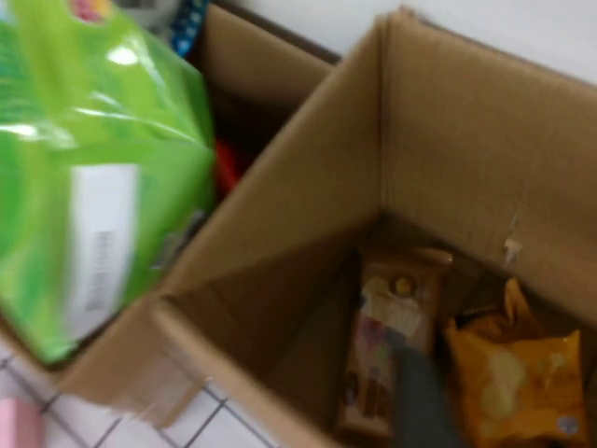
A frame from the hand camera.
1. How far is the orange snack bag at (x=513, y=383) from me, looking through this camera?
349 millimetres
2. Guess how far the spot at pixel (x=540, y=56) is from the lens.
239 millimetres
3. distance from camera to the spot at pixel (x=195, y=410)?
384 millimetres
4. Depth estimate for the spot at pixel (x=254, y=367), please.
358 millimetres
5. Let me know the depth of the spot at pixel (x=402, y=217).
404 millimetres
